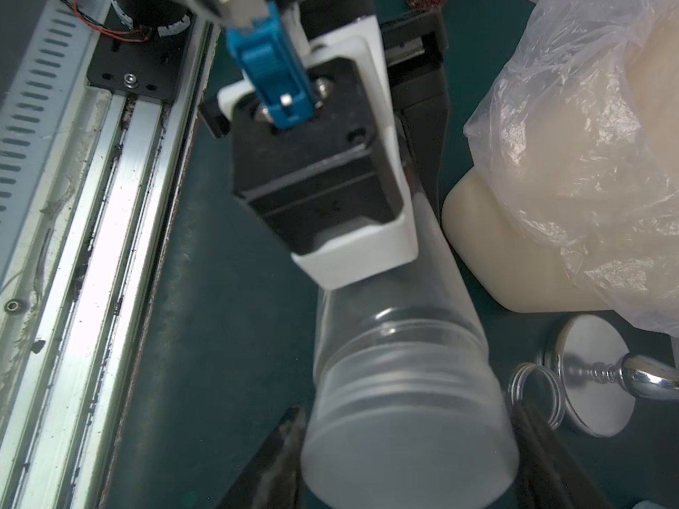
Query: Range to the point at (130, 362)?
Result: Maybe 34.3 cm.
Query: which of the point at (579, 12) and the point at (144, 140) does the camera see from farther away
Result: The point at (144, 140).
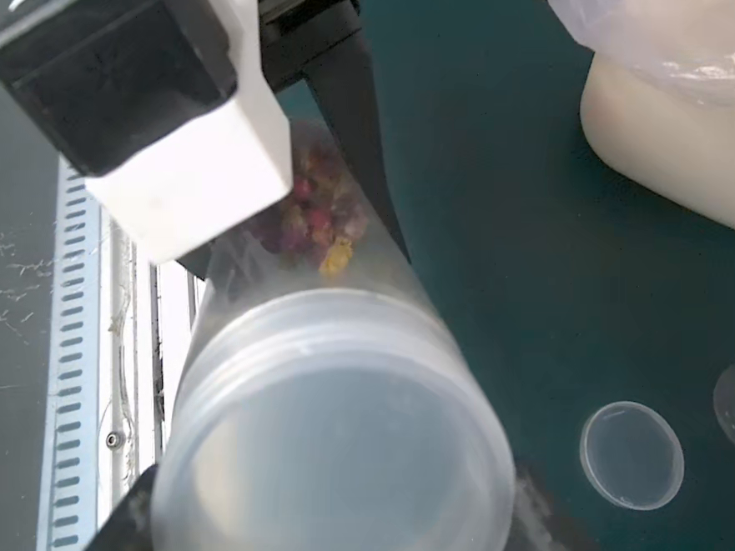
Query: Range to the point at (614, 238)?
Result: Maybe 41.3 cm.
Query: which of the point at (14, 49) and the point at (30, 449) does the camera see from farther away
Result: The point at (30, 449).
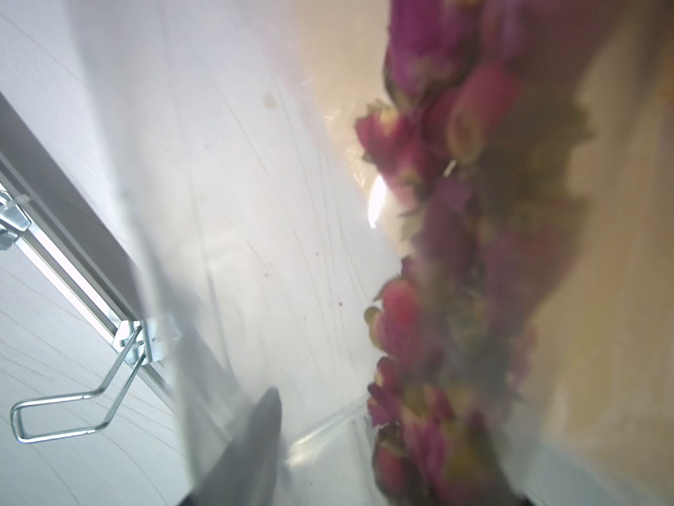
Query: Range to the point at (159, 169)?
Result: Maybe 36.7 cm.
